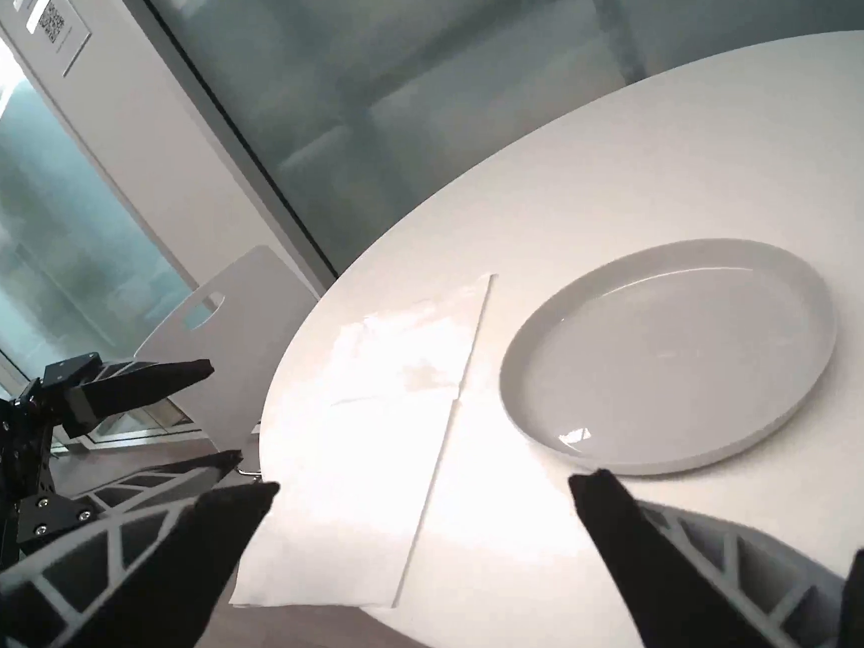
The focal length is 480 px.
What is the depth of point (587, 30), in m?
0.824
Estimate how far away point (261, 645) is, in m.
1.247
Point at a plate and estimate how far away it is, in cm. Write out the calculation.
Position in the image: (671, 355)
Endpoints: (504, 408), (836, 312)
Span in the image = √((836 - 504)² + (408 - 312)²) = 346 px
Physical span ≈ 18.0 cm
Depth = focal length × physical span / span in the image = 480 × 18.0 / 346 = 25.0 cm
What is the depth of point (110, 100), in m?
1.191
